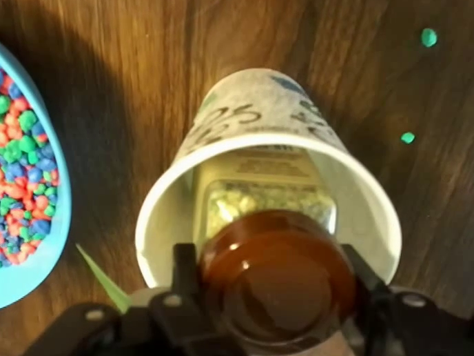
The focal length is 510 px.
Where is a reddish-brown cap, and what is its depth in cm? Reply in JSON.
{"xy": [275, 278], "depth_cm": 13.7}
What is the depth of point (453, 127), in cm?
26.0
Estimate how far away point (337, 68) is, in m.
0.248
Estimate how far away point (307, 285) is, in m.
0.138
